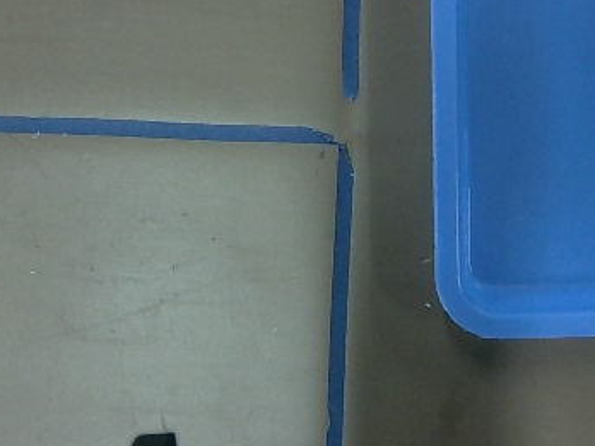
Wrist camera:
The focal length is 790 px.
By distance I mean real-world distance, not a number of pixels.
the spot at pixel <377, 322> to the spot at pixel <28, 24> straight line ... 27.7 cm
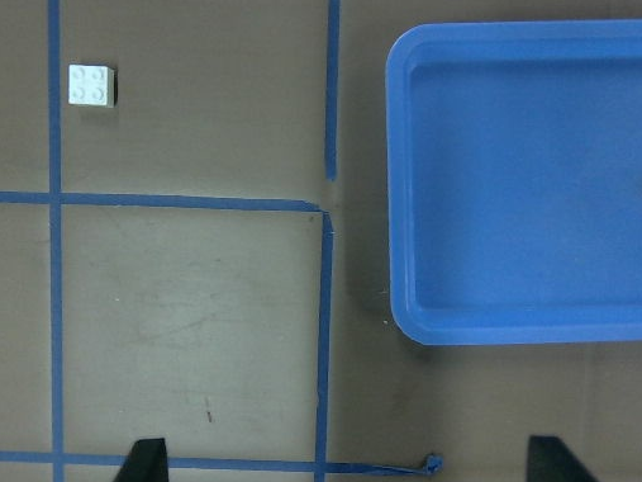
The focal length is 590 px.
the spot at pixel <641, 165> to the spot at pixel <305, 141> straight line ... 29.5 cm
